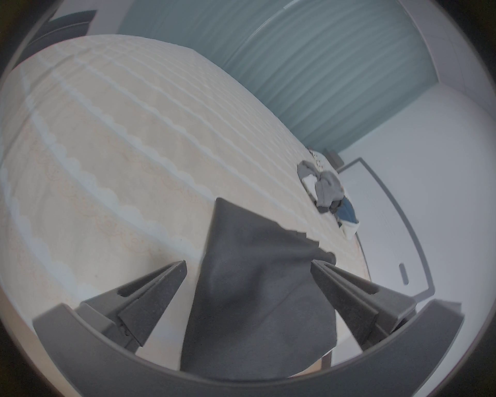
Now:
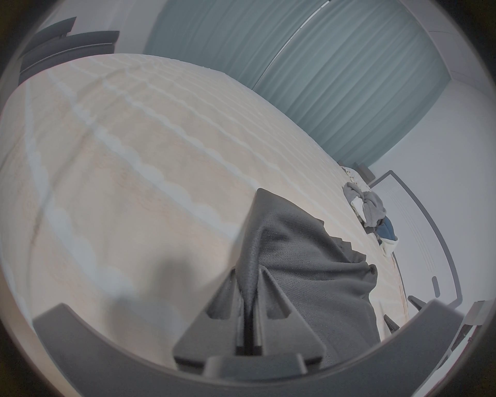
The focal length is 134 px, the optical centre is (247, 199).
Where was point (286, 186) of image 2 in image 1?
[188, 145]
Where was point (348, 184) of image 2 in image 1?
[303, 162]
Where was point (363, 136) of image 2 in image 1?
[335, 122]
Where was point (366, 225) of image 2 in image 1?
[318, 204]
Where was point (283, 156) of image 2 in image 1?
[206, 120]
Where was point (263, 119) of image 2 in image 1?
[208, 89]
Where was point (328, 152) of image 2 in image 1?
[298, 136]
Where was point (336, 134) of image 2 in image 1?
[307, 117]
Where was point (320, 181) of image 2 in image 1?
[258, 151]
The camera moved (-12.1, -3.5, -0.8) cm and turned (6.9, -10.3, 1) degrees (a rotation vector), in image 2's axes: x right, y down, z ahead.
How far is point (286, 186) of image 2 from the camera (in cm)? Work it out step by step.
In image 1: (188, 145)
Lens distortion: too large to triangulate
Depth by eye ≈ 21.5 cm
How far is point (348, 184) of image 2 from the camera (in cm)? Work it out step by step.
In image 1: (303, 162)
Lens distortion: too large to triangulate
Depth by eye ≈ 52.7 cm
